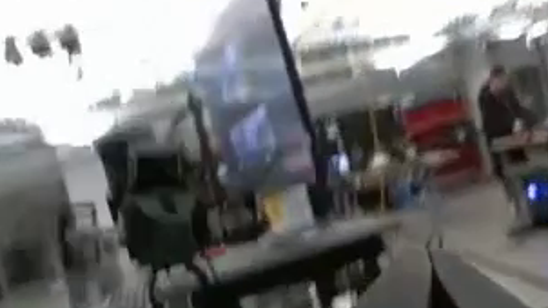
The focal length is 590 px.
camera range to the surface at (231, 292) (m): 1.08
the surface at (476, 122) depth (m): 5.49
closer: the surface at (539, 192) or the surface at (476, 182): surface at (539, 192)
lens-to-surface at (494, 100) distance (m): 5.42
the surface at (458, 104)/the surface at (487, 270) farther from lens: surface at (458, 104)
